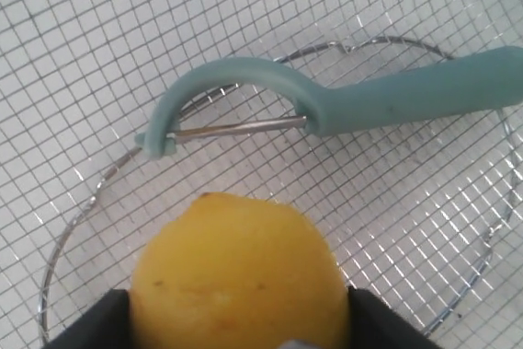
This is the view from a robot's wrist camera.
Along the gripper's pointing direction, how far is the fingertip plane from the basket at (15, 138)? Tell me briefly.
1.6 inches or so.
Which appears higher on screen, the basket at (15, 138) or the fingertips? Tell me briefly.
In the picture, the basket at (15, 138) appears higher than the fingertips.
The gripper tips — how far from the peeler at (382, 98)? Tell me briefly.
The fingertips are 4.0 inches from the peeler at (382, 98).
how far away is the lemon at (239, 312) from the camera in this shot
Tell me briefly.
3.8 inches.
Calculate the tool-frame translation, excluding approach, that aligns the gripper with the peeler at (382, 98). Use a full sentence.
It's 2.1 inches right and 1.9 inches up in the gripper's frame.
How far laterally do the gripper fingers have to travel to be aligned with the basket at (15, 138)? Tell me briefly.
Looks like 2.8 inches left.
